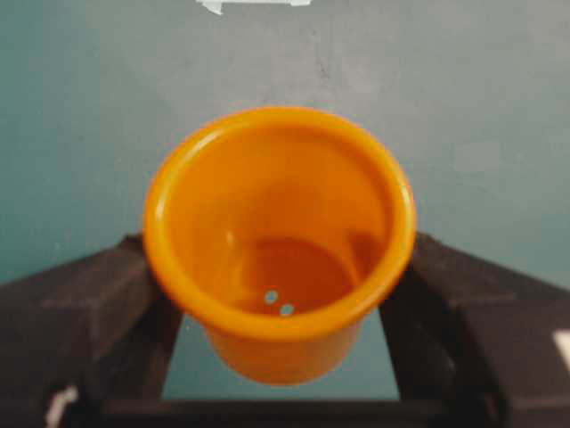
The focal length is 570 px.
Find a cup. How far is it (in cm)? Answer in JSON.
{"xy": [280, 213], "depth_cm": 15.4}
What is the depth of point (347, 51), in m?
0.328
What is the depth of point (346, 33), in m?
0.337
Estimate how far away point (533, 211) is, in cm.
26.4
